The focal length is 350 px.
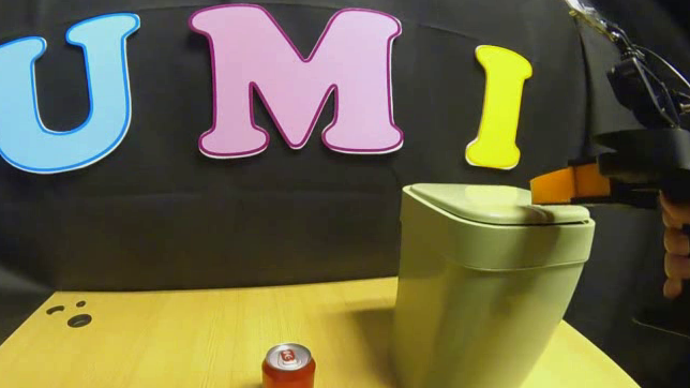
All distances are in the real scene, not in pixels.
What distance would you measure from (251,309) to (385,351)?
28.2 centimetres

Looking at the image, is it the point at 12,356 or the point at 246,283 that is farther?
the point at 246,283

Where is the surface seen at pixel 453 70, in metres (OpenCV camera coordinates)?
(0.237, -0.289, 0.644)

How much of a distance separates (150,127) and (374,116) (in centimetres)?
39.0

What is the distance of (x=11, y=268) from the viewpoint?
483 mm

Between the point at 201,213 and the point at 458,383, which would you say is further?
the point at 201,213

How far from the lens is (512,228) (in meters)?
0.275

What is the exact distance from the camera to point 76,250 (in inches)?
21.23

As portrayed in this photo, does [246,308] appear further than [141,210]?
Yes

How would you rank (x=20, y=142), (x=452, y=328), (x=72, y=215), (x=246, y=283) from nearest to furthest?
(x=452, y=328)
(x=20, y=142)
(x=72, y=215)
(x=246, y=283)

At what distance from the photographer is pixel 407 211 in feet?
1.436

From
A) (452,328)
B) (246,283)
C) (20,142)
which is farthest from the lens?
(246,283)

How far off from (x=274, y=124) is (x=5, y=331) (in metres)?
0.830

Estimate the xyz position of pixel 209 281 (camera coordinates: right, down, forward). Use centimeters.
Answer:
(-27.5, 20.2, 65.3)

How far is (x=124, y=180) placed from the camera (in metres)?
0.524

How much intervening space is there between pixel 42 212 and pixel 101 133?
22.9 centimetres

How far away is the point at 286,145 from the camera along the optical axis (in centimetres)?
59.7

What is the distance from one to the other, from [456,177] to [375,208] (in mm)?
193

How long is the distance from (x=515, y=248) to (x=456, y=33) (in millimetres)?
565

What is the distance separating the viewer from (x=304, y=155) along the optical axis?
2.003ft

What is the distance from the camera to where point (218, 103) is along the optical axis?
1.770ft

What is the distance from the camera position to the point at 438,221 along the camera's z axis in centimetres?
33.5

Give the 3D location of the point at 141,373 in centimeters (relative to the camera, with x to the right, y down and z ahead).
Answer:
(-29.1, 30.2, 38.6)
